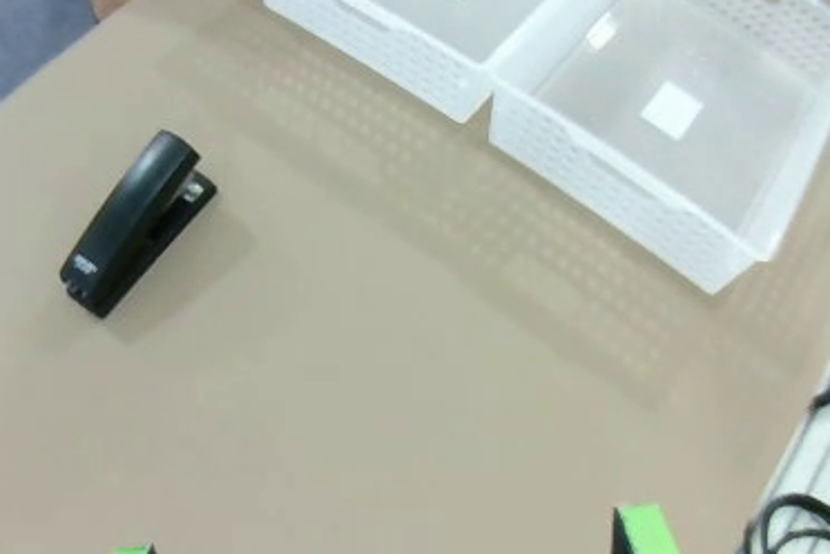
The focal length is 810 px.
So how far away from us is the black stapler in this picture? Report lengths in centimeters. Roughly is fine. Format: JSON
=> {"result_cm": 49}
Give the true size of the black stapler along its longest axis. Report lengths in centimeters. Roughly is fine. Format: JSON
=> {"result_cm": 12}
